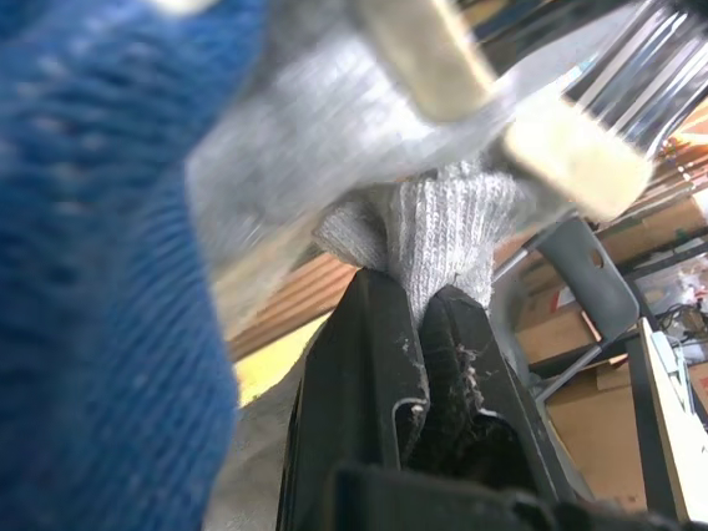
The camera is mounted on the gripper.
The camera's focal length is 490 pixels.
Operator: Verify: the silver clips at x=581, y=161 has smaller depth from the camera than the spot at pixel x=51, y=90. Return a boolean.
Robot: false
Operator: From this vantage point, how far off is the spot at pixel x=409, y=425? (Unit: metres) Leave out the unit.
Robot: 0.061
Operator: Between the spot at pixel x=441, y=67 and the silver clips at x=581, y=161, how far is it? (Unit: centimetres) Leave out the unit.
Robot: 3.8
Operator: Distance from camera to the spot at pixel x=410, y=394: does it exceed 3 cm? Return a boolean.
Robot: true
